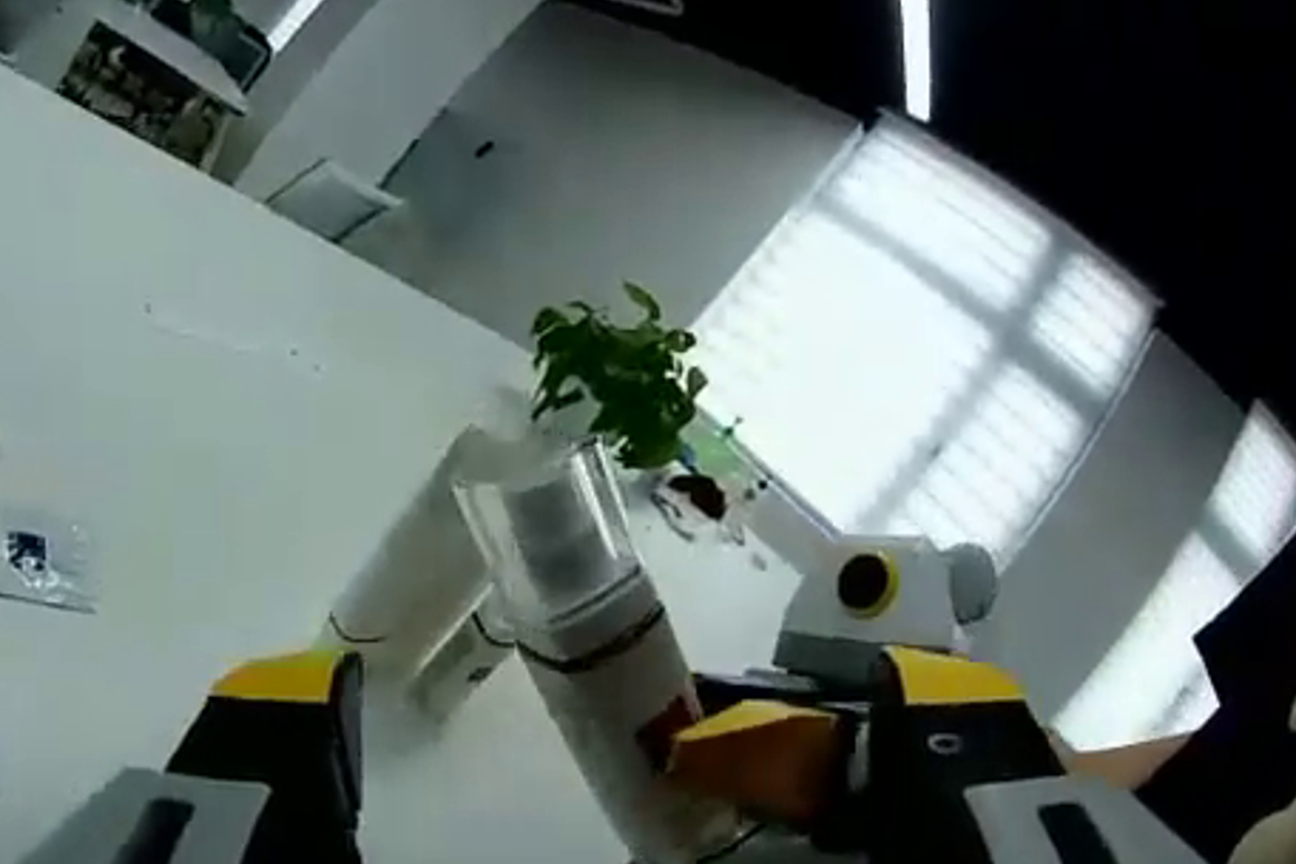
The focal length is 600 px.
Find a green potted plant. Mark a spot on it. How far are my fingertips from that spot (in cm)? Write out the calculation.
Where the fingertips would meet: pixel (607, 619), depth ≈ 12.4 cm
Green potted plant: pixel (621, 368), depth ≈ 109.4 cm
Forward = object depth - fingertip depth = 109.4 - 12.4 = 97.0 cm
Right of the fingertips ≈ 0.6 cm
Down from the fingertips ≈ -8.7 cm
Distance = √(forward² + right² + down²) = √(97.0² + 0.6² + (-8.7)²) = 97.4 cm
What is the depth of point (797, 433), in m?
2.564
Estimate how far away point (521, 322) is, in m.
3.091
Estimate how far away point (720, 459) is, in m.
1.900
